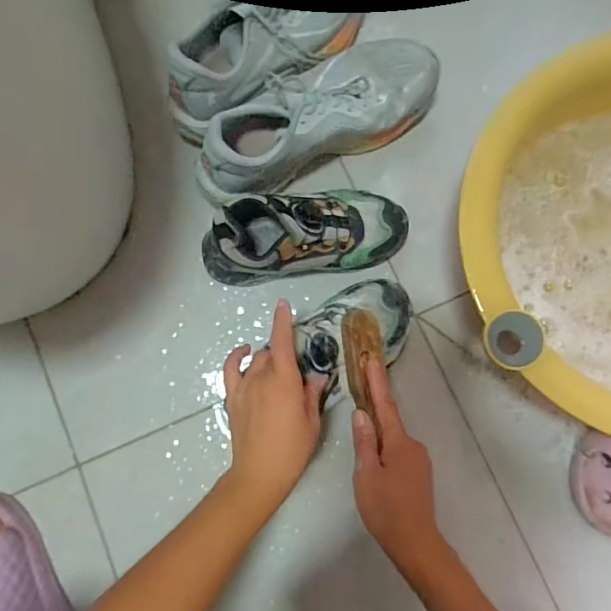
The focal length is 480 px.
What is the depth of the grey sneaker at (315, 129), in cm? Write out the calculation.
Opposite edges: (196, 169), (439, 64)
True span across the line of sight: about 29.1 cm
Span in pixels = sqrt((439 - 196)^2 + (169 - 64)^2) = 265 px
Distance from the camera = focal length * true span / span in pixels = 480 * 29.1 / 265 = 52.7 cm
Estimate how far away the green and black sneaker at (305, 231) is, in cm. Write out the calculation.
Opposite edges: (201, 248), (407, 217)
True span across the line of sight: about 22.0 cm
Span in pixels = sqrt((407 - 201)^2 + (248 - 217)^2) = 208 px
Distance from the camera = focal length * true span / span in pixels = 480 * 22.0 / 208 = 50.8 cm
